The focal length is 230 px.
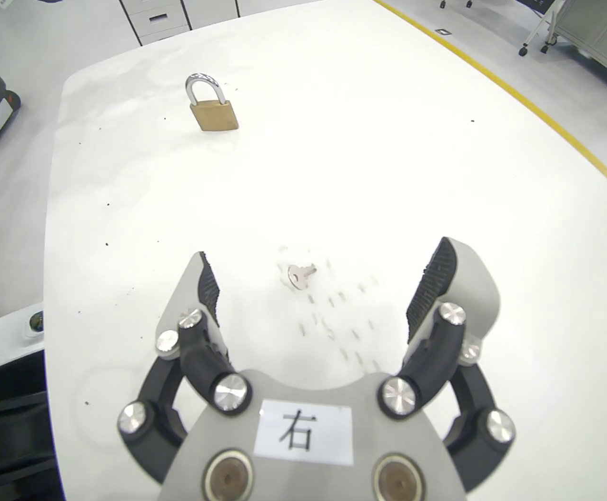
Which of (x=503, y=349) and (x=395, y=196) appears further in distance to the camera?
(x=395, y=196)

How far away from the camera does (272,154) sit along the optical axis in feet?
0.798

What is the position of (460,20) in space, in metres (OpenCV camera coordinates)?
(1.350, -1.977, 1.685)

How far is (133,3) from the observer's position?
3.892ft

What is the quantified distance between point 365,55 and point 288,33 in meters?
0.143

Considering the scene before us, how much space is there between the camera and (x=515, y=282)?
0.175 m

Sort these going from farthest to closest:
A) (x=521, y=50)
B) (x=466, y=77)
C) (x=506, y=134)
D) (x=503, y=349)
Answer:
(x=521, y=50), (x=466, y=77), (x=506, y=134), (x=503, y=349)

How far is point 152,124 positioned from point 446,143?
0.358 metres

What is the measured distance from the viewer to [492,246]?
188mm

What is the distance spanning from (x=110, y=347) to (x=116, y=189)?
166mm

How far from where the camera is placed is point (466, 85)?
0.898 feet

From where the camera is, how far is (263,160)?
0.789 feet

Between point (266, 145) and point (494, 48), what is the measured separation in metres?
2.416

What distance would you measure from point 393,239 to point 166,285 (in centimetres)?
19.9

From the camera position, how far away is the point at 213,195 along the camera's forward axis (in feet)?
0.745

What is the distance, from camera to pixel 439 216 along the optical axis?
20.1 centimetres

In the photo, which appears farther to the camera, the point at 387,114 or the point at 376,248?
the point at 387,114

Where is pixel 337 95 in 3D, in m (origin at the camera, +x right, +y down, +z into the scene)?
(0.045, -0.198, 0.276)

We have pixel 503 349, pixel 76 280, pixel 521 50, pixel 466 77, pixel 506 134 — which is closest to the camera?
pixel 503 349

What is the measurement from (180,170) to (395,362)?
0.272 meters

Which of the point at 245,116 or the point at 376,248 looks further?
the point at 245,116

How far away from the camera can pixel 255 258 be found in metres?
0.197

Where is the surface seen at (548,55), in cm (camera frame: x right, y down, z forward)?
(193.0, -153.6, 146.9)
